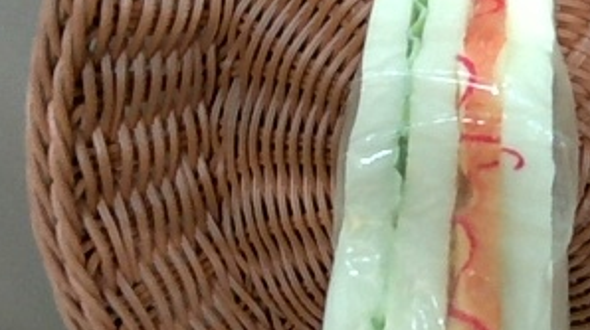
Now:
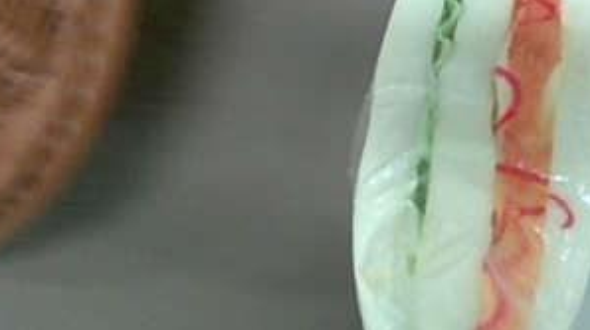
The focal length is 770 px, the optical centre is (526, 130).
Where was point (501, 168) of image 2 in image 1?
moved
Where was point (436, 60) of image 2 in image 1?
moved
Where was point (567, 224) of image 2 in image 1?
moved
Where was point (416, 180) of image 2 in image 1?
moved
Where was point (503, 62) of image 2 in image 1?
moved
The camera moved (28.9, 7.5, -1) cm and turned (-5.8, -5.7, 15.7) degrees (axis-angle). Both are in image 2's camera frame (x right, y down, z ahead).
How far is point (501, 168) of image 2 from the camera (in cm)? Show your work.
Match in image 1: it moved, so can't triangulate
Depth ≈ 13.5 cm
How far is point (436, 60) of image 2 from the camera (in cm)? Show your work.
Match in image 1: it moved, so can't triangulate
Depth ≈ 14.7 cm
